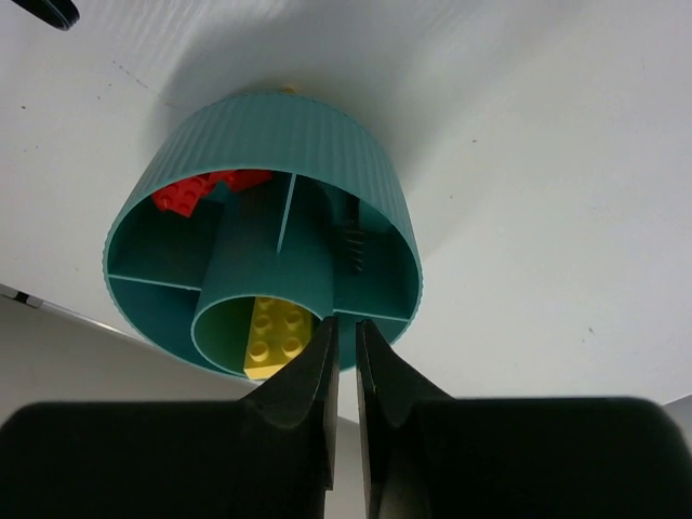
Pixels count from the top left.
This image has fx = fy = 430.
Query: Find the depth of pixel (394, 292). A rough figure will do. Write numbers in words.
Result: two hundred thirty-five millimetres
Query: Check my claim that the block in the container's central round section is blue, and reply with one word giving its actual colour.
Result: Yellow
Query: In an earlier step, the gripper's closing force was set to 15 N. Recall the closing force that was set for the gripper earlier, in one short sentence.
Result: The gripper's closing force was set to 15 N.
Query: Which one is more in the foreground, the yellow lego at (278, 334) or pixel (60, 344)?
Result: the yellow lego at (278, 334)
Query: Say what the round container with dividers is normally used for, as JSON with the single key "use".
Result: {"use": "holding and sorting small items"}
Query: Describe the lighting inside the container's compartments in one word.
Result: Dim
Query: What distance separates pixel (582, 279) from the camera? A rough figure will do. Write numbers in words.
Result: three hundred forty-six millimetres
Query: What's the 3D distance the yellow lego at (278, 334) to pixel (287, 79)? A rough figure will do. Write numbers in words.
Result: one hundred thirty-three millimetres
